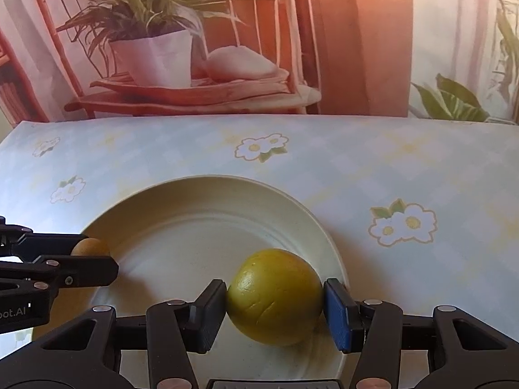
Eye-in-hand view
Which side of the brown fruit near x=86, y=246, left or right from the camera's view, is farther from the larger yellow-green fruit near x=274, y=295 for a hand to reach in? Answer in JSON. Answer: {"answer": "left"}
Where should a robot be, right or left of the brown fruit near x=86, y=246, to push it away from the side edge of the picture it's nearest? Answer in JSON. Answer: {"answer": "left"}
